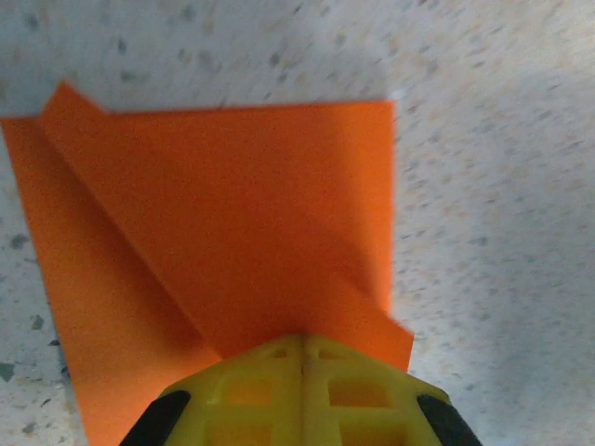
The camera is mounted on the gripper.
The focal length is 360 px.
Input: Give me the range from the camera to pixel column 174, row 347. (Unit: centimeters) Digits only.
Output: 8
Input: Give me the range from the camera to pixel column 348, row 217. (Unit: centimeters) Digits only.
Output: 9
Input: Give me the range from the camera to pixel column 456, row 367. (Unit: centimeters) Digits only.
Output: 16
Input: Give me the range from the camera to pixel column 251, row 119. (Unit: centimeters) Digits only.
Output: 8
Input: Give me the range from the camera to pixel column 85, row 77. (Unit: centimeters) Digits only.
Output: 7
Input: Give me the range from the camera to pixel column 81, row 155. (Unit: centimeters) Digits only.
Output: 6
